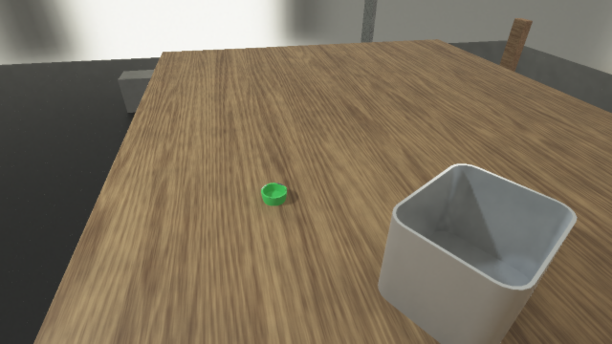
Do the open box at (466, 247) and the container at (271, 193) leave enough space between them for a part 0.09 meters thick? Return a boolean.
True
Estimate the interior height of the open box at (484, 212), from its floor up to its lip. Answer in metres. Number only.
0.11
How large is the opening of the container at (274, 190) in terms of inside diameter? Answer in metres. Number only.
0.03
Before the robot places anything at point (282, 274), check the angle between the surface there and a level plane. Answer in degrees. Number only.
0
